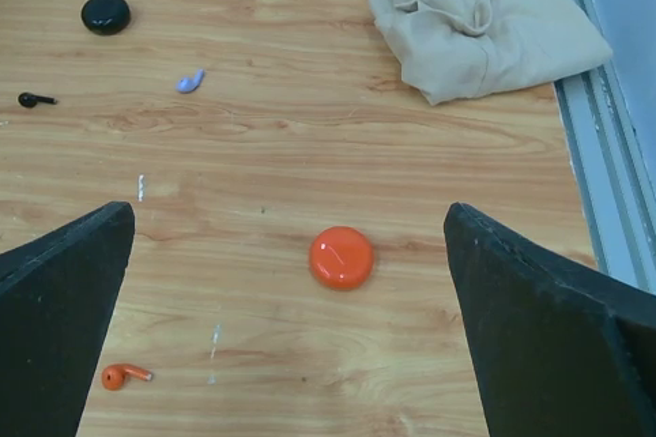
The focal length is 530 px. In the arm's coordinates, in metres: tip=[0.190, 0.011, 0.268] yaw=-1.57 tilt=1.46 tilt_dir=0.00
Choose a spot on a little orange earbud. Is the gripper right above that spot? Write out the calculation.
Little orange earbud: pixel (116, 375)
Where the gripper would land: (295, 386)
Gap right in the picture ≈ -0.124 m
Gap up in the picture ≈ 0.005 m
Picture right, in the arm's axes = (cos(yaw), sin(yaw)) = (cos(-1.57), sin(-1.57)) = (0.001, -1.000)
Picture up, in the arm's axes = (-sin(yaw), cos(yaw)) = (1.000, 0.001)
Move = gap right × picture right + gap up × picture up = -0.124 × (0.001, -1.000) + 0.005 × (1.000, 0.001) = (0.005, 0.124) m
Goal = tip + move = (0.190, 0.011) + (0.005, 0.124) = (0.195, 0.135) m
Distance to move = √(0.005² + 0.124²) = 0.124 m
Lined up (within 0.02 m)? 0.124 ≥ 0.02, so no
